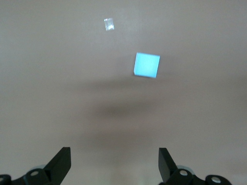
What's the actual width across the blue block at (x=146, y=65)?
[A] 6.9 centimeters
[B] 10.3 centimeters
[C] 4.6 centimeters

[A]

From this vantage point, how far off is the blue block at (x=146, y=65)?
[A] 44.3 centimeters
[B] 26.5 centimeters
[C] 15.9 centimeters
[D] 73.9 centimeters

[A]

